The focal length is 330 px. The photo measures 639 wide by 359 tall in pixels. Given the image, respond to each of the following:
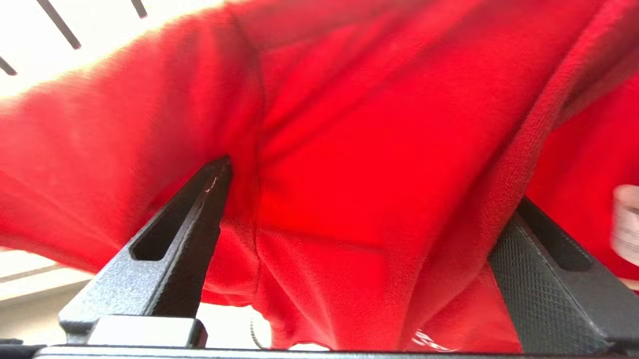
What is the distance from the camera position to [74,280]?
1203 mm

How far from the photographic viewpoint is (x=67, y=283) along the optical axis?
120.3cm
